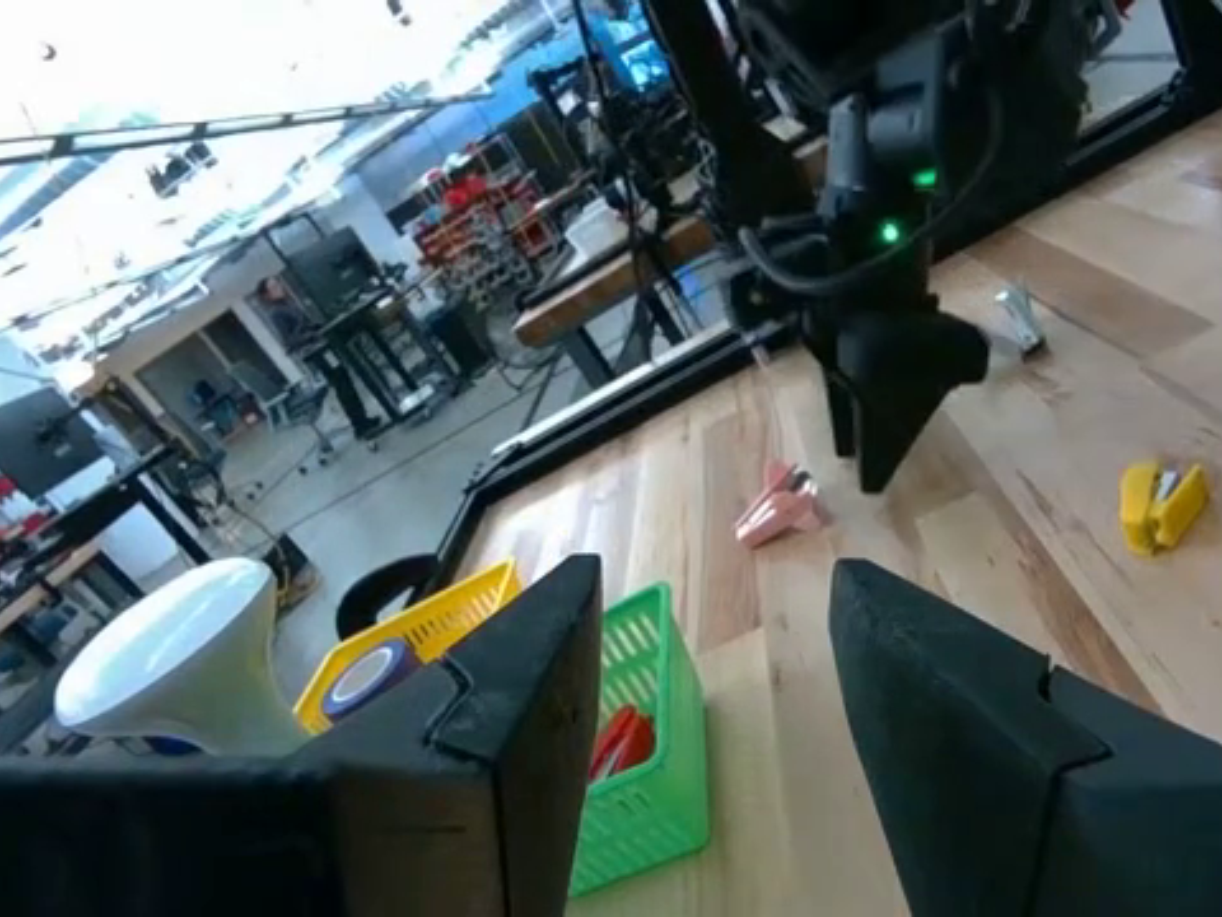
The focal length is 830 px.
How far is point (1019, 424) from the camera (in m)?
0.451
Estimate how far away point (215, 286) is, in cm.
466.8
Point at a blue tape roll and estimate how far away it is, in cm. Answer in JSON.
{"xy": [385, 663], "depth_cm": 51.3}
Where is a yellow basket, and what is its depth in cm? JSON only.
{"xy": [436, 622], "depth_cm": 53.4}
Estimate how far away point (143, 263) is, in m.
4.520
